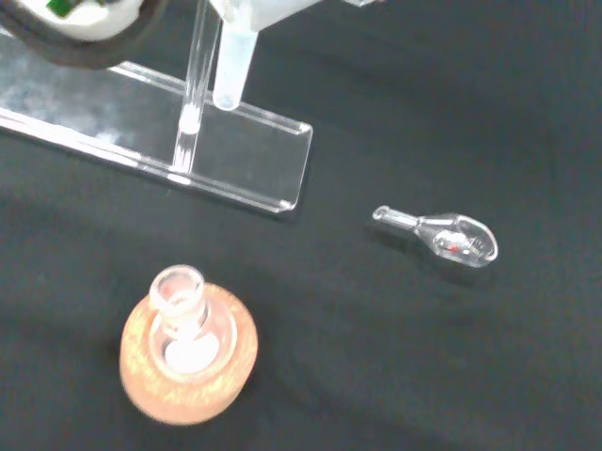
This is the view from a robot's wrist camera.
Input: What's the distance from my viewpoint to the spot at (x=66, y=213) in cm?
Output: 39.5 cm
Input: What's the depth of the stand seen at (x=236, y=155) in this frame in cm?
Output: 46.7 cm
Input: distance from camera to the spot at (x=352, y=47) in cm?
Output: 59.8 cm
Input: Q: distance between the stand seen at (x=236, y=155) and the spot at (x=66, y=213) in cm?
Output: 13.8 cm
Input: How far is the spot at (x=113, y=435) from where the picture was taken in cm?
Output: 32.7 cm
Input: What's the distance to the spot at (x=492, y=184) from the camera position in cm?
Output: 54.1 cm
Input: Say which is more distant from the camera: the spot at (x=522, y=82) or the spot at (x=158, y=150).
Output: the spot at (x=522, y=82)
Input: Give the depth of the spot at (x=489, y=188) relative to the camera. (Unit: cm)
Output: 53.7 cm
